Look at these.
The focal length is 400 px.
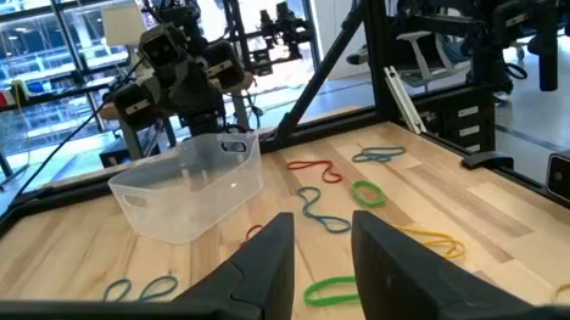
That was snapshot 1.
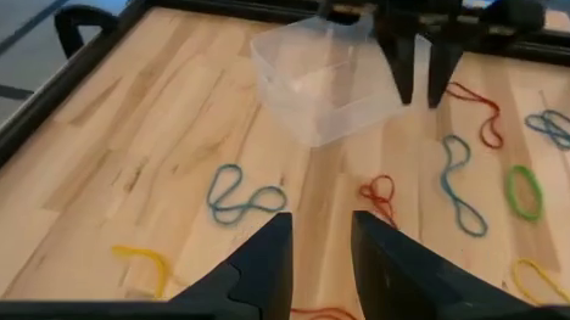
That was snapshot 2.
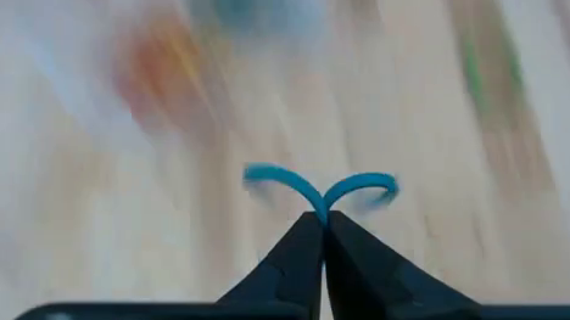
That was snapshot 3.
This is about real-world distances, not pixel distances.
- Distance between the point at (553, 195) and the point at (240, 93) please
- 22.9 cm or so.
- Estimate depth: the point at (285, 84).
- Looks like 30.3 cm.
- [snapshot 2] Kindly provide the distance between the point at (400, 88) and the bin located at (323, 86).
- approx 20.4 cm
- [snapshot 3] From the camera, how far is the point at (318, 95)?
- Roughly 29.6 cm from the viewpoint.
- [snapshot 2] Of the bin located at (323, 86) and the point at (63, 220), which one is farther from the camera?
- The bin located at (323, 86) is deeper.
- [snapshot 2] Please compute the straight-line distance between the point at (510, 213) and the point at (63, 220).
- It comes to 45.6 cm.
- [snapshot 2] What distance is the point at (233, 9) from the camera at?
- Estimated at 66.3 cm.
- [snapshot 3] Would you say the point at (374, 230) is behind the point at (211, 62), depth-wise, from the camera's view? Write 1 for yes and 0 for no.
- 0
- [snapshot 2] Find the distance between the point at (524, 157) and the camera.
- It's 46.5 cm away.
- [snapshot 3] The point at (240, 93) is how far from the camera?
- I'd estimate 30.9 cm.
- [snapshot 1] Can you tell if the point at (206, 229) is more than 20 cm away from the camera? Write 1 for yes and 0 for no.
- 1
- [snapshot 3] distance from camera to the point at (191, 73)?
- It's roughly 31.9 cm from the lens.
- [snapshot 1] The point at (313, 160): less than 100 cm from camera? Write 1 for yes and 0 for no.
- 1
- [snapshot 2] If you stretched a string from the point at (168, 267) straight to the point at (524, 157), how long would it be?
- Somewhere around 41.9 cm.
